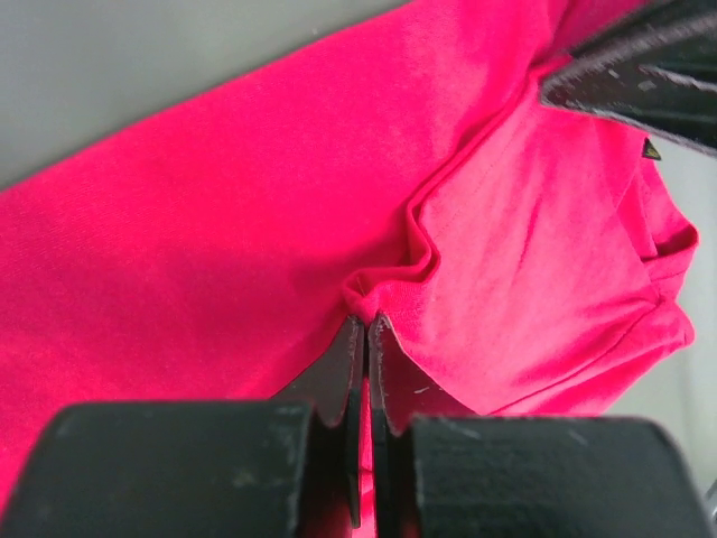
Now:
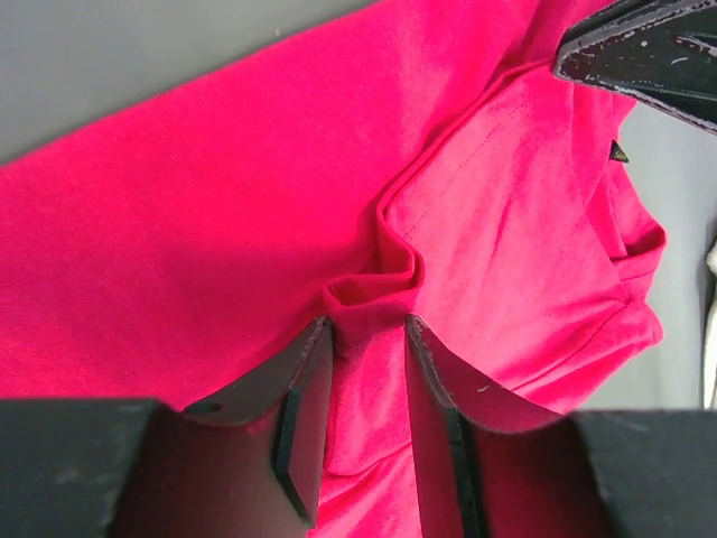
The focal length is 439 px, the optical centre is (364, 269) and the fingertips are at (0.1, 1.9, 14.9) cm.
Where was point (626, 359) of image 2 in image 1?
[657, 361]
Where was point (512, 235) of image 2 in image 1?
[542, 235]
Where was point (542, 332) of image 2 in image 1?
[572, 332]
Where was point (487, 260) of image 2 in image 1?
[517, 260]
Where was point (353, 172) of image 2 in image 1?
[387, 170]
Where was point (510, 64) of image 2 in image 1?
[539, 64]
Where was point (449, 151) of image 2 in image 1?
[485, 151]
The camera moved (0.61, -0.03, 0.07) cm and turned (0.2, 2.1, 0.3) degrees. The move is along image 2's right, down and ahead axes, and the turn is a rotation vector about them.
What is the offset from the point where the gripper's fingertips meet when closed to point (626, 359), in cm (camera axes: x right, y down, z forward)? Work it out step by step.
In image 1: (657, 361)
Lens distortion: small
Without the rotation = (657, 361) rotated by (-0.2, -2.1, -0.3) degrees = (635, 359)
Parallax in x = 635 − 626 = 9 px, too small to triangulate
Estimated depth ≈ 27.2 cm
Right of the camera ≈ 16.5 cm
Down from the camera ≈ 5.6 cm
From the fingertips = (right, down, depth) − fingertips = (16.5, 5.6, 27.2) − (0.1, 1.9, 14.9) = (16.4, 3.7, 12.3) cm
Would the fingertips close on that exact spot? no
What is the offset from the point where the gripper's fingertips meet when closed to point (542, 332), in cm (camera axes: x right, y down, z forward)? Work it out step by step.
In image 1: (572, 332)
Lens distortion: small
Without the rotation = (572, 332) rotated by (-0.2, -2.1, -0.3) degrees = (553, 331)
Parallax in x = 553 − 542 = 11 px
Pixels from centre = 553 − 364 = 189 px
Depth = (focal length × move right − pixels from centre × move ahead) / parallax = (439 × 0.61 − 189 × 0.07) / 11 = (267.79 − 13.23) / 11 = 254.56 / 11 = 23.1 cm
Right of the camera = (x − centre x) × depth / focal length = (542 − 364) × 23.1 / 439 = 9.4 cm
Down from the camera = (y − centre y) × depth / focal length = (332 − 269) × 23.1 / 439 = 3.3 cm
From the fingertips = (right, down, depth) − fingertips = (9.4, 3.3, 23.1) − (0.1, 1.9, 14.9) = (9.3, 1.4, 8.2) cm
Would the fingertips close on that exact spot? no
